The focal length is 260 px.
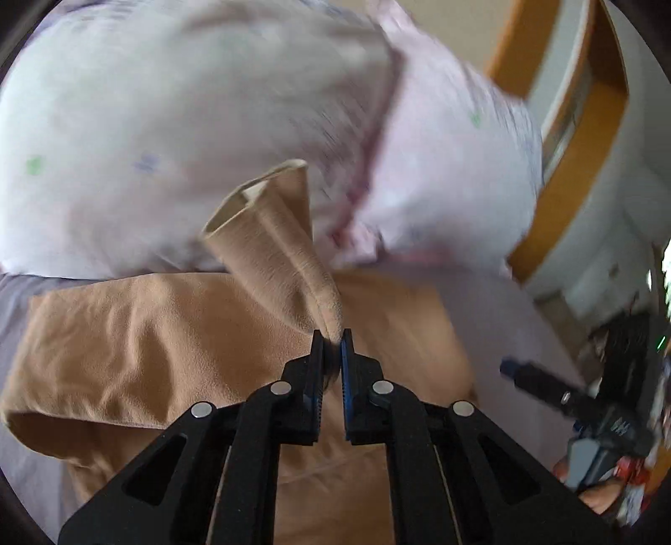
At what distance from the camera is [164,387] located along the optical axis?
0.16 metres

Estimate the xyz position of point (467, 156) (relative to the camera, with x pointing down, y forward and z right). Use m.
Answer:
(-0.168, 0.312, 0.192)

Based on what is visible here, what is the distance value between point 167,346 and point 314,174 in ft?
0.76

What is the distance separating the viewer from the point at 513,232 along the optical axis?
0.43 meters

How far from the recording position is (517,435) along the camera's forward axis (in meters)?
0.23

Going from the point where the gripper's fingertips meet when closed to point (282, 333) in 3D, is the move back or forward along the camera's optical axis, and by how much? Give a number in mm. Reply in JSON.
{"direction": "forward", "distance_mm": 118}

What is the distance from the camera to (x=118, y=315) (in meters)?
0.18

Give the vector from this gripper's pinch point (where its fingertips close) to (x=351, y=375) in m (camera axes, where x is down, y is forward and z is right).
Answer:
(0.002, -0.042, 0.006)

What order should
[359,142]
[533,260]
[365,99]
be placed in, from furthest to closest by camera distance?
[533,260] → [359,142] → [365,99]

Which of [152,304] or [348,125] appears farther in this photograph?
[348,125]

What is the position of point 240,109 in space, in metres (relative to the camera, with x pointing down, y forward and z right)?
(-0.145, 0.185, -0.083)

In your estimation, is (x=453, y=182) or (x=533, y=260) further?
(x=533, y=260)

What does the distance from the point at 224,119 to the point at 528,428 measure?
1.704ft

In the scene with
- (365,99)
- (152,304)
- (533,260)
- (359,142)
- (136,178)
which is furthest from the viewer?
(533,260)

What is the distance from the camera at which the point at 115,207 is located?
16.6 cm

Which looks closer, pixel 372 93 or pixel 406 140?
pixel 372 93

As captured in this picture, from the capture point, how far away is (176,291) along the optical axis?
23.0 cm

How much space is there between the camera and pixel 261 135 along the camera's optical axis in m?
0.21

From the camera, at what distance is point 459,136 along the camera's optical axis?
0.30 metres

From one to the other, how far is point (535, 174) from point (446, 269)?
0.914 feet

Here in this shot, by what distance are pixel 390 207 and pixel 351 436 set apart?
0.32 meters

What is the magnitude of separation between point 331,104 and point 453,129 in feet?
0.60

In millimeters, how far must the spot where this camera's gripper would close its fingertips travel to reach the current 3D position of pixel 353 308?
177

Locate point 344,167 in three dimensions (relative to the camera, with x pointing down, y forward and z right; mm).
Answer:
(-129, 297, 12)

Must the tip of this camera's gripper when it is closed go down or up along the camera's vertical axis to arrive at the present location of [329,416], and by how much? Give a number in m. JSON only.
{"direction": "down", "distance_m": 0.087}

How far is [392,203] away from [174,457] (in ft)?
1.14

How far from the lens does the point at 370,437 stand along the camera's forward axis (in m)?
0.07
